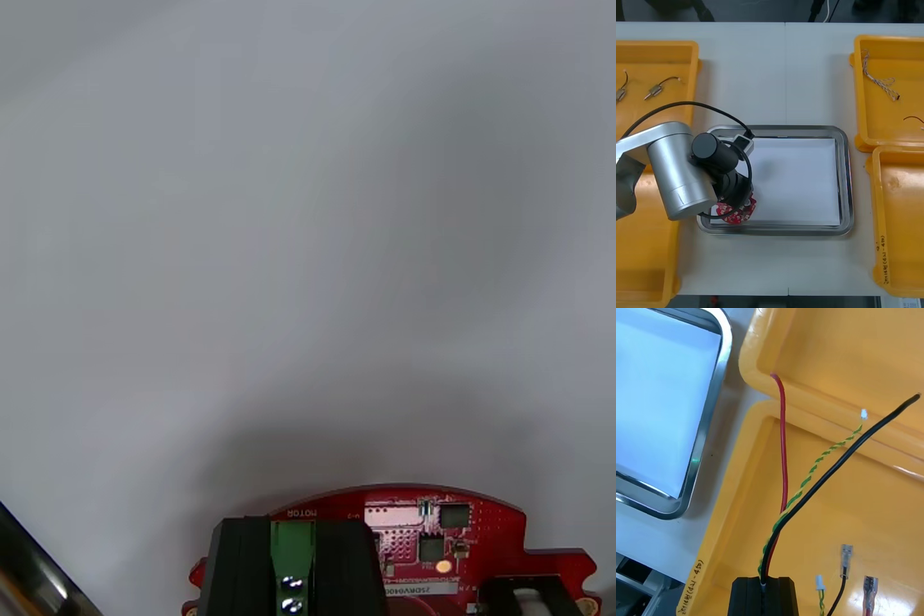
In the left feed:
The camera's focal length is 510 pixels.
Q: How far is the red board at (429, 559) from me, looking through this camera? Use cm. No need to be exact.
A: 12cm.
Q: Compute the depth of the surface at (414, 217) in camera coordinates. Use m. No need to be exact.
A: 0.11m.
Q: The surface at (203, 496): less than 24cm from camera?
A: Yes.
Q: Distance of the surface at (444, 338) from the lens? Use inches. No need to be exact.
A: 5in.
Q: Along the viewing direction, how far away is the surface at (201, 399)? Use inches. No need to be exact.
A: 4in.
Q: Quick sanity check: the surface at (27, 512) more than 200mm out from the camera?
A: No.
